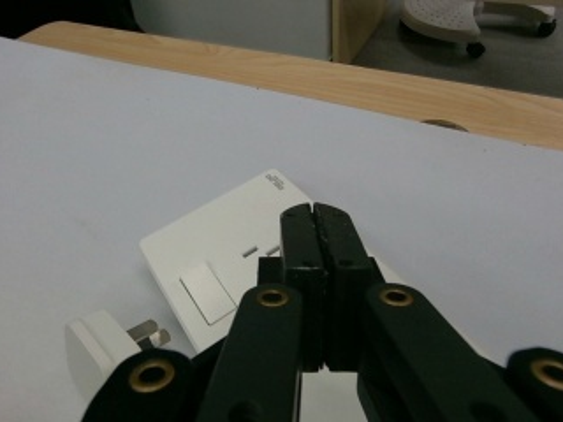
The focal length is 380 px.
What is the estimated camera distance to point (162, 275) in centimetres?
17.4

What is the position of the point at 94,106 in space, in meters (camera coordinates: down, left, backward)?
(-0.091, 0.163, -0.330)

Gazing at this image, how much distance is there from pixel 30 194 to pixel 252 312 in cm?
25.7

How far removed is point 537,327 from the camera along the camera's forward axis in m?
0.17

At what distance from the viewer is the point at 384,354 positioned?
0.206 ft

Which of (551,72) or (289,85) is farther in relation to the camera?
(551,72)

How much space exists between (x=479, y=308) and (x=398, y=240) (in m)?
0.05

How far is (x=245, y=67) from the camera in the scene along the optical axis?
390 millimetres

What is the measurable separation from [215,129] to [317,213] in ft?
0.67

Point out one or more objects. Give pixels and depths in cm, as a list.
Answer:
- strip (236, 255): 17.7 cm
- white plug (95, 347): 14.1 cm

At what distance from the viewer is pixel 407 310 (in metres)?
0.07

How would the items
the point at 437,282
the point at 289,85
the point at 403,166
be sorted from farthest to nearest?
the point at 289,85, the point at 403,166, the point at 437,282

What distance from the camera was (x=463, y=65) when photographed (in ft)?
4.86

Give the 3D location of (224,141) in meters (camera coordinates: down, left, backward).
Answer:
(-0.050, 0.041, -0.277)

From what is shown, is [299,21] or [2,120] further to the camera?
[299,21]

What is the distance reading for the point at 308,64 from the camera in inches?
15.04

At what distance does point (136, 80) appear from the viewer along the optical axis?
0.35 meters

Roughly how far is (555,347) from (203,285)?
0.15 meters
